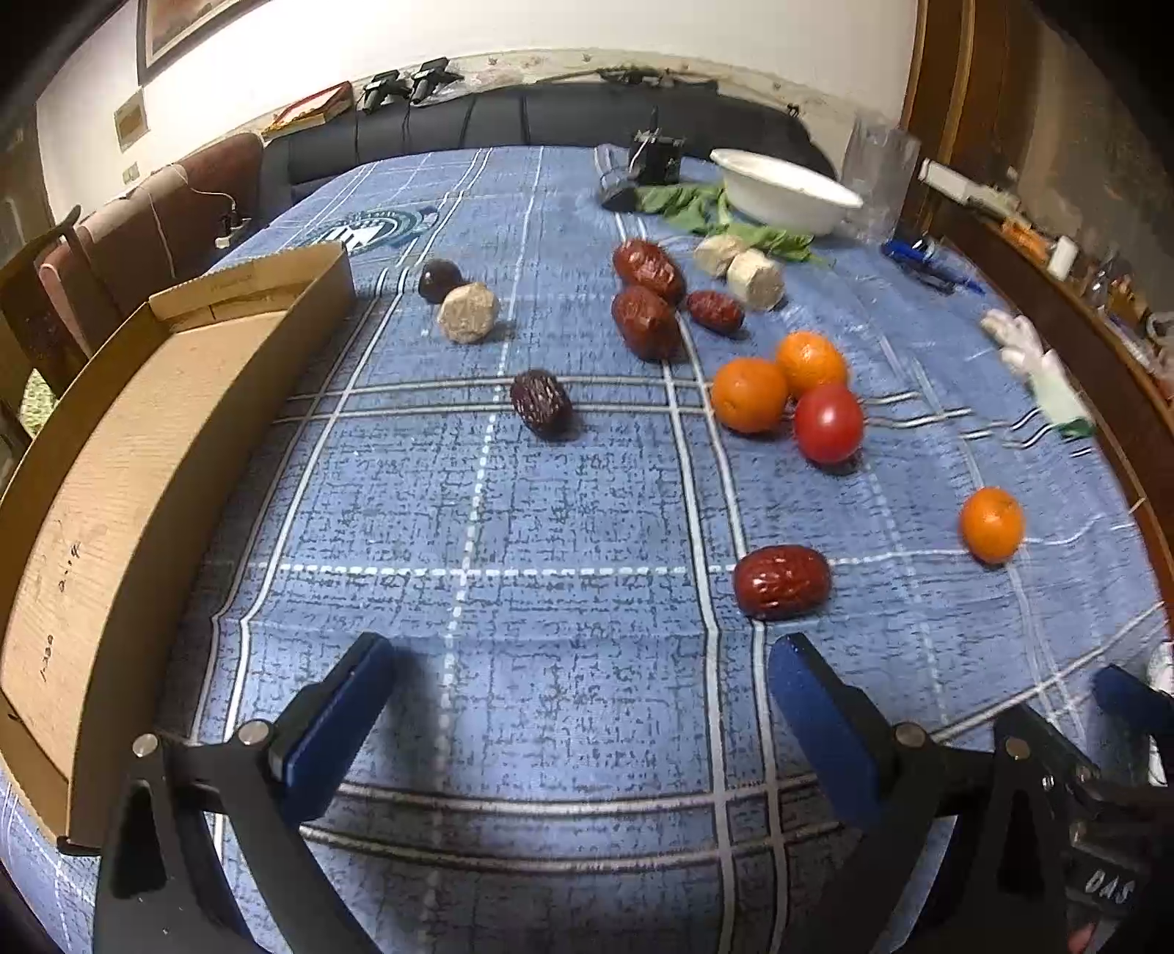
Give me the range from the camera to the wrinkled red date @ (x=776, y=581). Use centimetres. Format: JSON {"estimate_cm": 11.3}
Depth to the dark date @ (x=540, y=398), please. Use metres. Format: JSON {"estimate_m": 0.152}
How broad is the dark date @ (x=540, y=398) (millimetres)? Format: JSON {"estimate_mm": 18}
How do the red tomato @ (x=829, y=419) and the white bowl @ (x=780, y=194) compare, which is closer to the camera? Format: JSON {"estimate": "red tomato"}
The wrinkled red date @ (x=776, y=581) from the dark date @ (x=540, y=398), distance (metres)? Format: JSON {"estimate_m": 0.096}
